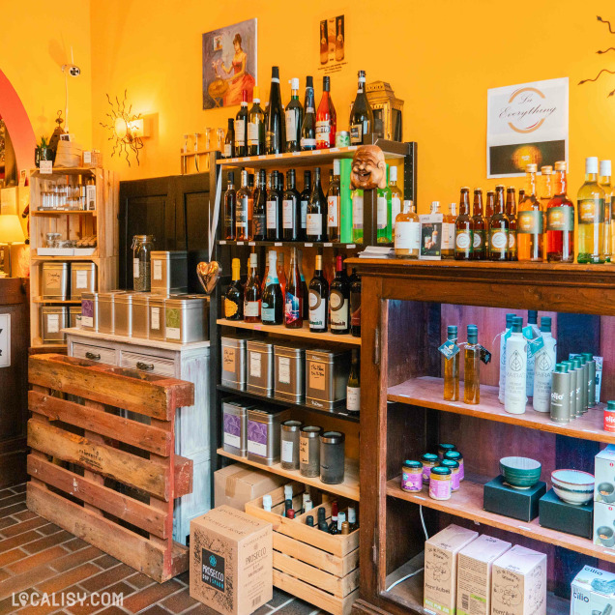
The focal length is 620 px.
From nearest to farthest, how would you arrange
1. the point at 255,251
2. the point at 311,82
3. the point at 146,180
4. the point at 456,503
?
1. the point at 456,503
2. the point at 311,82
3. the point at 255,251
4. the point at 146,180

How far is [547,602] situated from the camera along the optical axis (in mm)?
2141

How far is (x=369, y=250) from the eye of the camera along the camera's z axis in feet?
7.34

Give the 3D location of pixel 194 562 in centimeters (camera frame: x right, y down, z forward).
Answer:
(-47, 106, 255)

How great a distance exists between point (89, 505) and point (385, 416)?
1.71m

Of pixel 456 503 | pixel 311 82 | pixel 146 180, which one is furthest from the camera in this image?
pixel 146 180

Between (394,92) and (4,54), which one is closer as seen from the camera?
(394,92)

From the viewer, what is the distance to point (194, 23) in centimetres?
363

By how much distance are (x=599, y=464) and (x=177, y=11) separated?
339 cm

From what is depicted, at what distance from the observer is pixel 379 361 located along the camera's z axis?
222 centimetres

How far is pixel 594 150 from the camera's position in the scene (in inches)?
85.1

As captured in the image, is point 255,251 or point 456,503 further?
point 255,251

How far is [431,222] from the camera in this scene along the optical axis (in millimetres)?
2125

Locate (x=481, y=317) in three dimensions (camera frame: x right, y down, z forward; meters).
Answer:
(0.67, 0.04, 2.37)

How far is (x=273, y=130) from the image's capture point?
287 centimetres

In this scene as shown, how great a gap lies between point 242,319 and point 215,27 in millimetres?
1742

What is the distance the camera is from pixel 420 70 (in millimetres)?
2607

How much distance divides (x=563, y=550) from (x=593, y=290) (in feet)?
3.45

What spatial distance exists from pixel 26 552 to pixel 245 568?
1174mm

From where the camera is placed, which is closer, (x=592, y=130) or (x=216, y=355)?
(x=592, y=130)

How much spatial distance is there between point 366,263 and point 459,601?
47.1 inches

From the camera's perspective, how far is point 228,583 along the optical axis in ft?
7.91

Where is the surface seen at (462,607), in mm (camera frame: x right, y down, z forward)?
(520, 1007, 2064)
